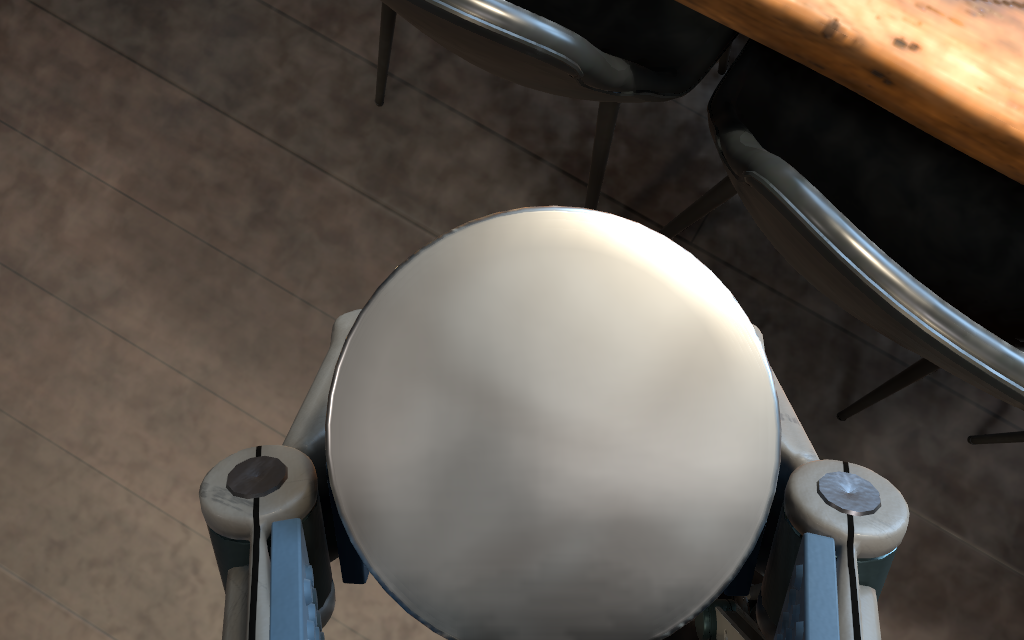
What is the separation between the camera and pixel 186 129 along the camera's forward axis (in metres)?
1.273

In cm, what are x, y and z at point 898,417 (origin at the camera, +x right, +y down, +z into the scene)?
(61.3, 15.5, 120.3)

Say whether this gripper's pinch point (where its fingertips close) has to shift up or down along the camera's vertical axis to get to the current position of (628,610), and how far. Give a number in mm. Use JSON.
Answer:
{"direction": "down", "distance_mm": 19}

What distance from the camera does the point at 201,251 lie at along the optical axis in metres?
1.249

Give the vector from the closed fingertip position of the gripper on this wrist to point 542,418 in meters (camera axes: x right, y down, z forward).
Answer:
(-0.002, -0.003, -0.043)

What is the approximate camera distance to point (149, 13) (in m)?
1.297

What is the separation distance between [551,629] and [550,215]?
5.0cm

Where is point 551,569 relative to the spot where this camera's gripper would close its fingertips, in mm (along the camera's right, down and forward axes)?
(-1, 14, -45)

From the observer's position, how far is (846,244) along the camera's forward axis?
17.92 inches

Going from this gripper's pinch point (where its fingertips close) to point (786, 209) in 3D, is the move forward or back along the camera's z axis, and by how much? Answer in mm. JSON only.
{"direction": "forward", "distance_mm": 343}

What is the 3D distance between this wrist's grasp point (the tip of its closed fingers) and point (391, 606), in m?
1.147

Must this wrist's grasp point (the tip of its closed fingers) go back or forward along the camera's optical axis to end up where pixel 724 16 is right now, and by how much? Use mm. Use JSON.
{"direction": "forward", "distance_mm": 387}

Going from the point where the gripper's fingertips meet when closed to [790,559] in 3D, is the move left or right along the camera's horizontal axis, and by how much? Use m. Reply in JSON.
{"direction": "right", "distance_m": 0.031}

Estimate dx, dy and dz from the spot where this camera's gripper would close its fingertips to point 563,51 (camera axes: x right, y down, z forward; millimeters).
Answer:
(28, -193, 365)

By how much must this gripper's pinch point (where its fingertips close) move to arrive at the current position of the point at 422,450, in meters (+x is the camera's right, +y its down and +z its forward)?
(-0.017, 0.000, -0.043)

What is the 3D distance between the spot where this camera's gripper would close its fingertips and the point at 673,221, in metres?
0.892

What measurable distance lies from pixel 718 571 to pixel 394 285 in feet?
0.171

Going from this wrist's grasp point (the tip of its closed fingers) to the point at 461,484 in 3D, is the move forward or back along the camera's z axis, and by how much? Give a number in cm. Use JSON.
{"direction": "back", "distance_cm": 4.4}

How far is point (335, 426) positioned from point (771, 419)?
53 millimetres

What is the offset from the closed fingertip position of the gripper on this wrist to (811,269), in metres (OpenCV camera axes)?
(0.211, -0.052, 0.414)
